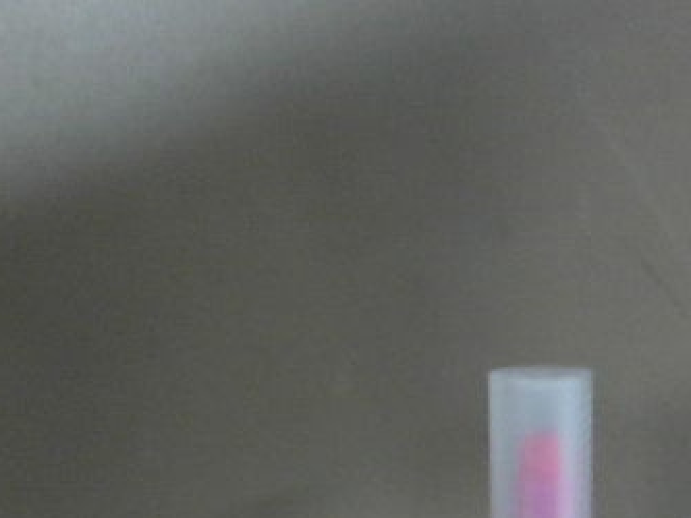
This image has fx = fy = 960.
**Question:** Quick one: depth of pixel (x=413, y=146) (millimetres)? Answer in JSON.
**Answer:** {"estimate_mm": 208}

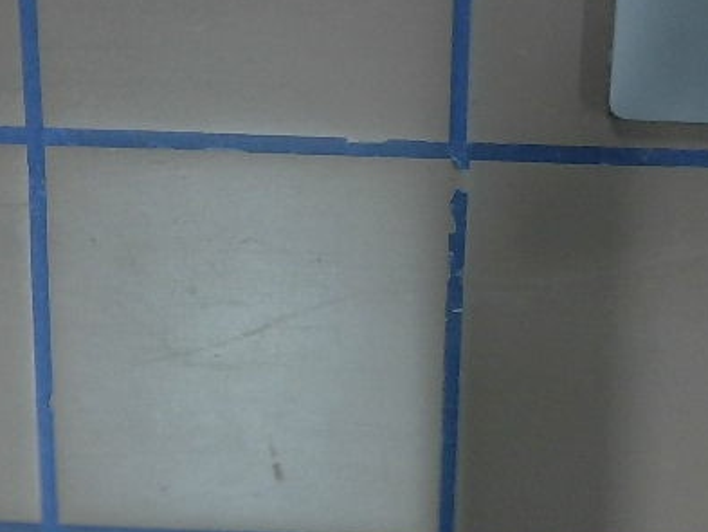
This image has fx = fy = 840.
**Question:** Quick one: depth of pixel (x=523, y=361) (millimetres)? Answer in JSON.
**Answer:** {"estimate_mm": 486}

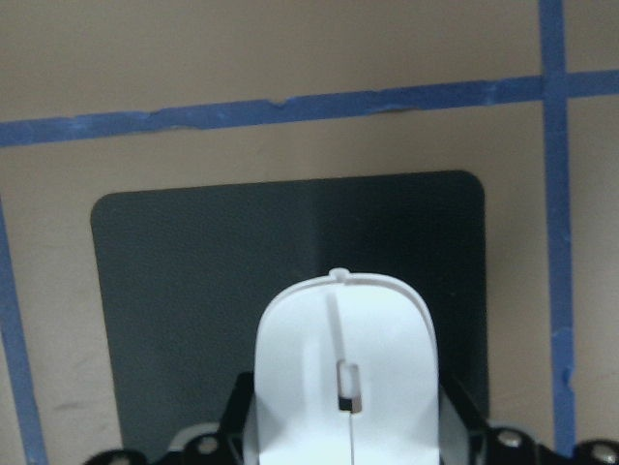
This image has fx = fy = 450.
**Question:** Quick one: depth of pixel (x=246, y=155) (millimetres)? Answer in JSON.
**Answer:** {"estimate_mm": 185}

